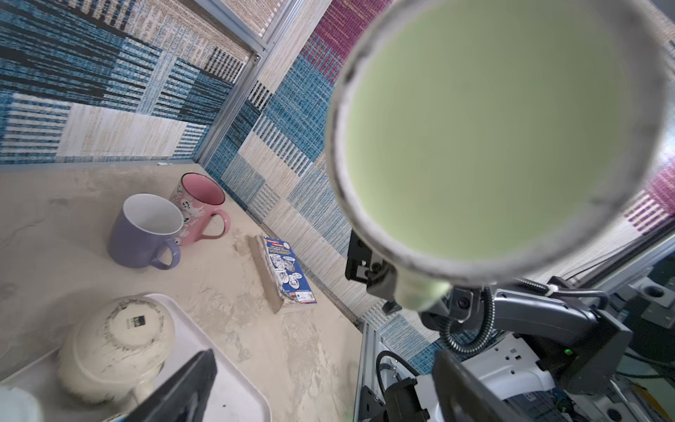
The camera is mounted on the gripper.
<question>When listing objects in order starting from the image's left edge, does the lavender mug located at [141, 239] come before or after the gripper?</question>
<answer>before</answer>
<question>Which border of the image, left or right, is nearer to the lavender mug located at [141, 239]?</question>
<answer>left</answer>
